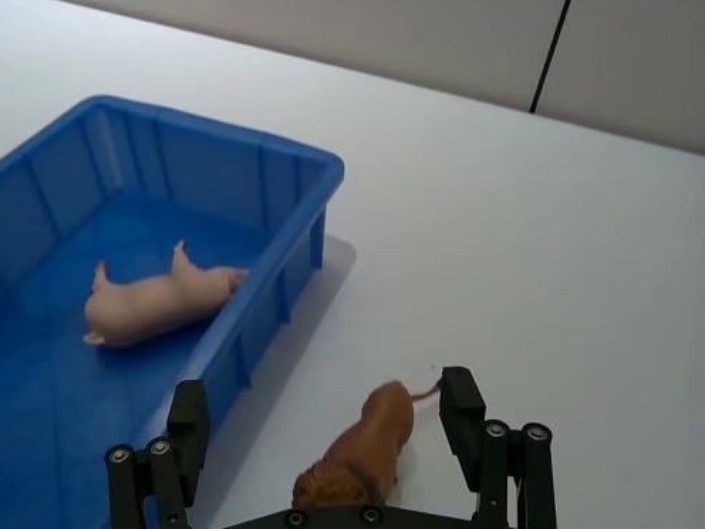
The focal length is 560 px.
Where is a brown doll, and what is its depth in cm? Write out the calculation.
Location: (356, 451)
Opposite edges: (346, 430), (397, 475)
Size in the image = √((397 - 346)² + (475 - 430)²) = 68 px
Physical size ≈ 2.6 cm
Distance from the camera = focal length · physical size / size in the image = 560 · 2.6 / 68 = 21.4 cm
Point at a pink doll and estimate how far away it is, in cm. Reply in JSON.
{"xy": [157, 307], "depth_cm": 29.3}
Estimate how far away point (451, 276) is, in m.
0.35
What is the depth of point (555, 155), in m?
0.45
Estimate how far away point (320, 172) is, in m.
0.32
